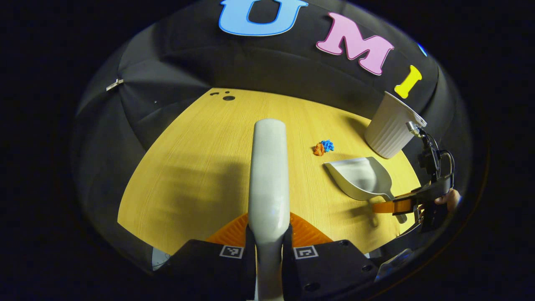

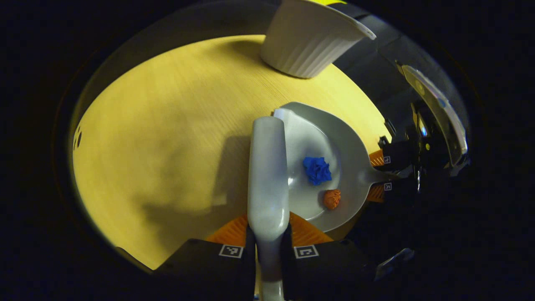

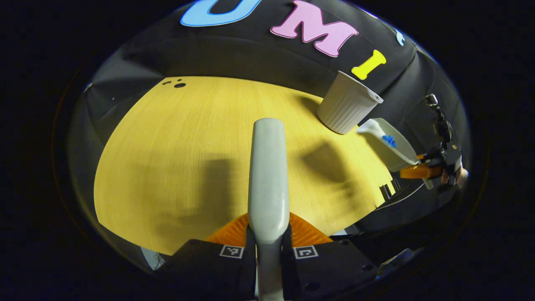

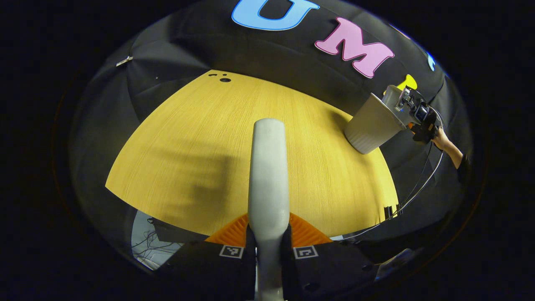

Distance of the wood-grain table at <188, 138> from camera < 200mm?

Nope

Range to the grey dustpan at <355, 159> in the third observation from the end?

Around 182mm

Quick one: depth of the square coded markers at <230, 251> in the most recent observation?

Around 63mm

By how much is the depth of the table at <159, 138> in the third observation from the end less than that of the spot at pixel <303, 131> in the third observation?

246mm

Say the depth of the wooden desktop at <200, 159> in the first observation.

Around 295mm

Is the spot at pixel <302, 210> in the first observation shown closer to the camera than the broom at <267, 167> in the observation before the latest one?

Nope

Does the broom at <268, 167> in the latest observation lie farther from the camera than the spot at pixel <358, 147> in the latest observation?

Nope

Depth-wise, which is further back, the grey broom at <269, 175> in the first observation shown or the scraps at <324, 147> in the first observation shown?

The scraps

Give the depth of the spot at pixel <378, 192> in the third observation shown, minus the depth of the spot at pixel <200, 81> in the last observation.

-106mm

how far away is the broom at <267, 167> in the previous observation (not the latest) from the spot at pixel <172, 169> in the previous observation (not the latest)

Around 199mm

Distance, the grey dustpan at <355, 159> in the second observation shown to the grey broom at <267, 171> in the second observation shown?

Around 156mm

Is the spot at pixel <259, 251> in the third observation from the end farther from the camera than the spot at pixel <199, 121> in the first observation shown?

Nope

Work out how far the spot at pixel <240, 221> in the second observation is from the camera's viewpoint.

Around 114mm

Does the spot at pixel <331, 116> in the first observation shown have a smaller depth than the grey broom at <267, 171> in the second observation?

Nope

